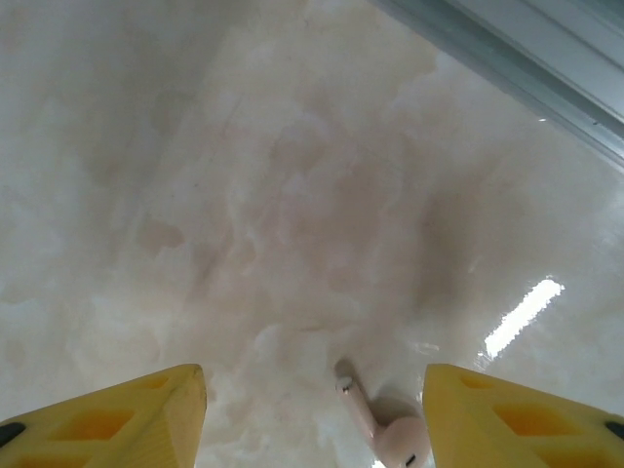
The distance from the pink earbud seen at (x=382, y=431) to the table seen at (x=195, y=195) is 86 mm.
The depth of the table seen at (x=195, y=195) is 105 mm.
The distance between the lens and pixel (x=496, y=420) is 65 mm.
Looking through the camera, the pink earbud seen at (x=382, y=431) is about 111 mm away.
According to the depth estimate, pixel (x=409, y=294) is 105 mm from the camera.
